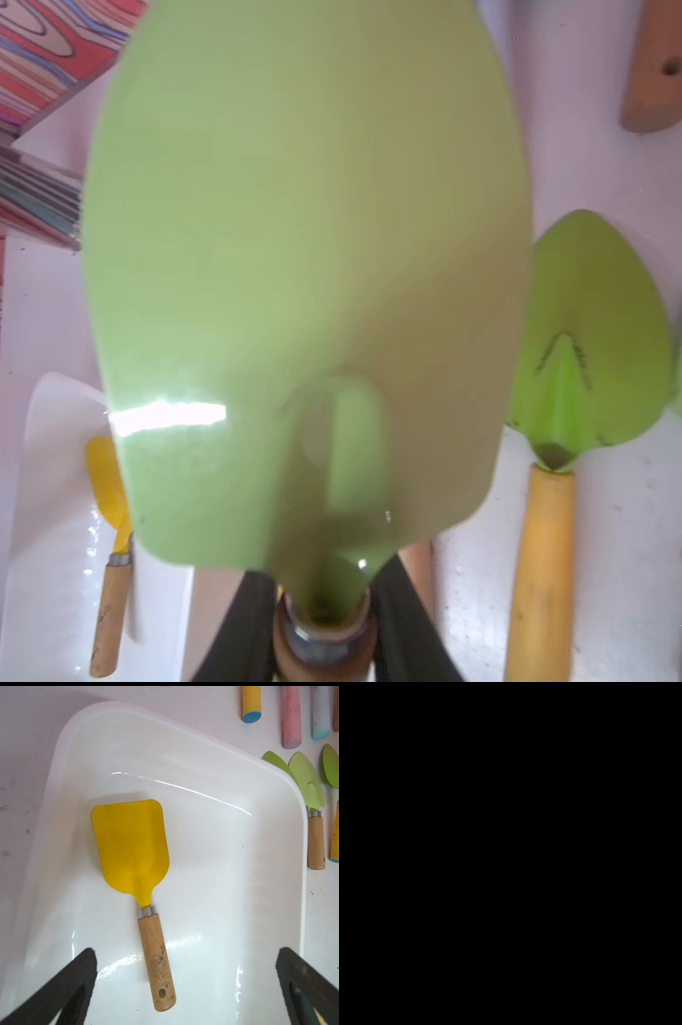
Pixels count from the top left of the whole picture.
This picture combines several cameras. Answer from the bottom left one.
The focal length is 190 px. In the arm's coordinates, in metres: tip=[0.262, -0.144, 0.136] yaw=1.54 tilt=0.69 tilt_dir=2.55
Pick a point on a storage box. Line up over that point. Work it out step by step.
Storage box: pixel (252, 867)
Where the gripper would land: (146, 918)
Offset right in the picture ~ 0.144 m
Offset up in the picture ~ 0.047 m
Picture right, in the arm's axes = (cos(yaw), sin(yaw)) = (cos(1.54), sin(1.54)) = (0.031, 1.000)
Picture up, in the arm's axes = (-sin(yaw), cos(yaw)) = (-1.000, 0.031)
Move = offset right * picture right + offset up * picture up = 0.144 * (0.031, 1.000) + 0.047 * (-1.000, 0.031) = (-0.043, 0.145) m
New position = tip + move = (0.262, -0.144) + (-0.043, 0.145) = (0.219, 0.001) m
Length of the move = sqrt((-0.043)**2 + 0.145**2) = 0.151 m
Lined up to begin with (within 0.02 m)? 0.151 >= 0.02, so no
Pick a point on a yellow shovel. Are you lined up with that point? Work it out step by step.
Yellow shovel: pixel (130, 845)
Where the gripper would land: (146, 918)
Offset right in the picture ~ -0.016 m
Offset up in the picture ~ 0.067 m
Picture right, in the arm's axes = (cos(yaw), sin(yaw)) = (cos(1.54), sin(1.54)) = (0.031, 1.000)
Picture up, in the arm's axes = (-sin(yaw), cos(yaw)) = (-1.000, 0.031)
Move = offset right * picture right + offset up * picture up = -0.016 * (0.031, 1.000) + 0.067 * (-1.000, 0.031) = (-0.067, -0.014) m
New position = tip + move = (0.262, -0.144) + (-0.067, -0.014) = (0.195, -0.158) m
Length of the move = sqrt((-0.067)**2 + (-0.014)**2) = 0.068 m
Lined up (within 0.02 m)? 0.068 >= 0.02, so no
